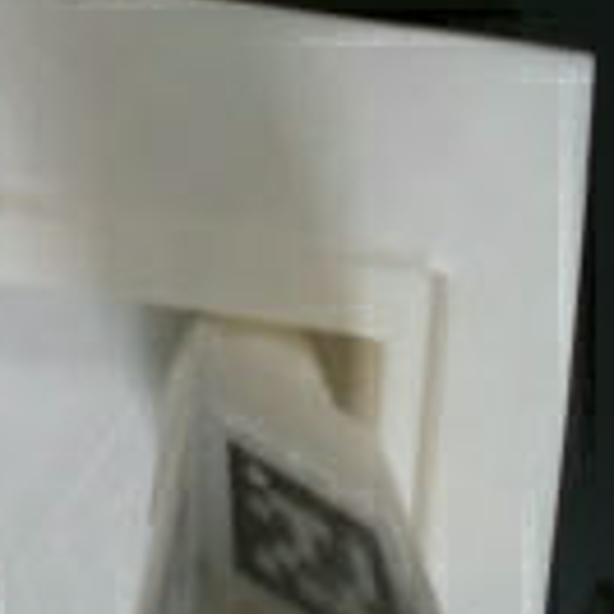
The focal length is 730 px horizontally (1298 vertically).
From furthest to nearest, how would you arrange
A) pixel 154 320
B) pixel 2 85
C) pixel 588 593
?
1. pixel 588 593
2. pixel 154 320
3. pixel 2 85

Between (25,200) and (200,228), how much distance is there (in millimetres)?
26

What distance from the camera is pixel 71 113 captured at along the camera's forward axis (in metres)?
0.103

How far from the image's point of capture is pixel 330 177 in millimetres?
109

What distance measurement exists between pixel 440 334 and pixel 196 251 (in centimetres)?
3.8

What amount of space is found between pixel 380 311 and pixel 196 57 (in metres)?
0.035

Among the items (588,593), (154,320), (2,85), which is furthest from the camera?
(588,593)

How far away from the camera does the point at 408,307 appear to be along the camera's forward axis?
114mm

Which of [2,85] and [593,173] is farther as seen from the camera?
[593,173]

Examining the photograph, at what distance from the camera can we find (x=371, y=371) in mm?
115

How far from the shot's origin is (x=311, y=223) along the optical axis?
110mm

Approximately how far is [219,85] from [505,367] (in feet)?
0.166

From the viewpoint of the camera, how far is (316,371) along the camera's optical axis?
0.391ft

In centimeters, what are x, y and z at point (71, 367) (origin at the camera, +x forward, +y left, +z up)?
(13.3, 4.4, -0.6)

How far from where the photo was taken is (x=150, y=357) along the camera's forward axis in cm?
13.5

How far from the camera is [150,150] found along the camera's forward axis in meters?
0.105

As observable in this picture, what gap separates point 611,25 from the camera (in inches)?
5.48

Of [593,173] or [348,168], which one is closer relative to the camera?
[348,168]

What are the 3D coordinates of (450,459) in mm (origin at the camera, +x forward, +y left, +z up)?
(118, -22, -13)

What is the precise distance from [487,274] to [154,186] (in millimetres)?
51

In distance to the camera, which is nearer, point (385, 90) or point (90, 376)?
point (385, 90)

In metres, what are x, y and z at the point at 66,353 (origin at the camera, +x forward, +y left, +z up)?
(0.133, 0.045, -0.005)

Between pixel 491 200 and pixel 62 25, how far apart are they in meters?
0.065
